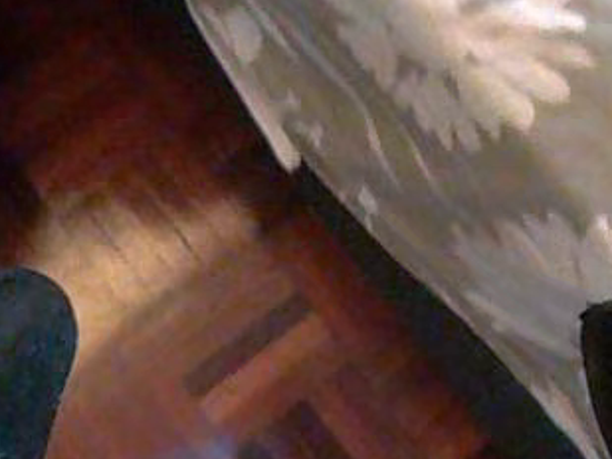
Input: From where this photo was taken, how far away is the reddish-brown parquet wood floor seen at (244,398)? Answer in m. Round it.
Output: 0.66
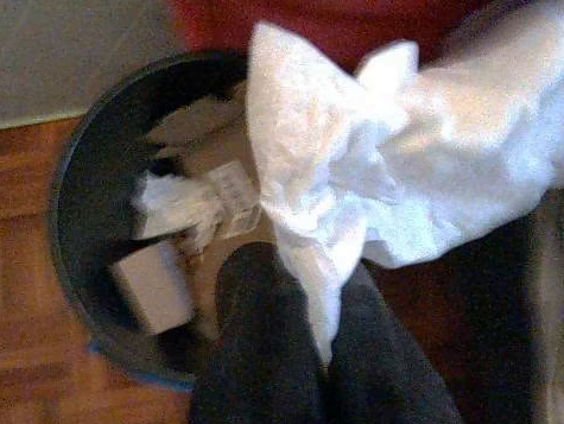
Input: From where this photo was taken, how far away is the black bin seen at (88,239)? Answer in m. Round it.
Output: 0.45
